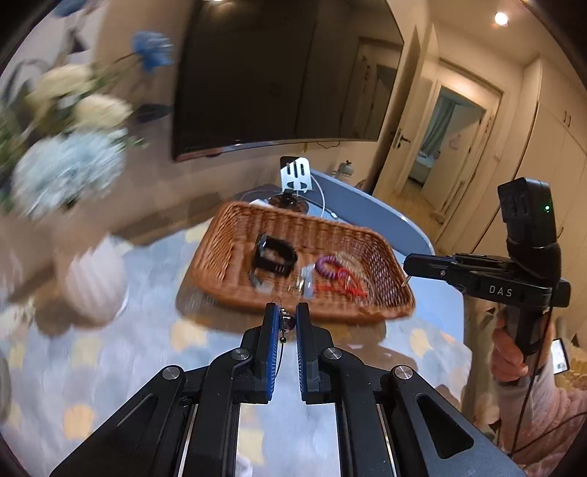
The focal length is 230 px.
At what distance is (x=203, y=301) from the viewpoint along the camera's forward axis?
0.919 ft

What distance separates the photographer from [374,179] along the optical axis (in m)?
1.71

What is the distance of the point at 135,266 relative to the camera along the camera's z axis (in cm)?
28.2

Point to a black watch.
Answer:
[273, 257]

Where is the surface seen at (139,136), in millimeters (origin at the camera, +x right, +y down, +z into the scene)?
(-220, -168, 248)

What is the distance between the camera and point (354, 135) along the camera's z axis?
649 millimetres

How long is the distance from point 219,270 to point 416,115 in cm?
204.9

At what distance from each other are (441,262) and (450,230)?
2627mm

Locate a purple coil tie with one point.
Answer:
(327, 265)

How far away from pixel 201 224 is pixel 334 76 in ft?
1.35

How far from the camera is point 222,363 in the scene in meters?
0.07

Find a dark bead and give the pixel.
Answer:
(285, 322)

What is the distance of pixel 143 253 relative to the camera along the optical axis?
29.8cm

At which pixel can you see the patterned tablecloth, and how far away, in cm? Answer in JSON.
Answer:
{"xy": [110, 366], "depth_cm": 17.3}

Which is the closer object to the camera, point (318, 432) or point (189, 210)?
point (318, 432)

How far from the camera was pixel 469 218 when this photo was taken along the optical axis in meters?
1.79

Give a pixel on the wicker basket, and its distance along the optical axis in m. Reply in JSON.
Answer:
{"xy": [234, 290], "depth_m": 0.227}

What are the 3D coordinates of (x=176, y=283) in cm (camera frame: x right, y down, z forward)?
(-15.8, 4.6, 28.9)

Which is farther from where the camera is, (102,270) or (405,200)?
(405,200)

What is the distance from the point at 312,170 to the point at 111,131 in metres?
0.48

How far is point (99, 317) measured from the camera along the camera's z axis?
19.3 centimetres

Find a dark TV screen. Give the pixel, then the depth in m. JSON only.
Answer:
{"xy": [278, 72], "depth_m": 0.263}

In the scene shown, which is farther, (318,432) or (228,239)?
(228,239)
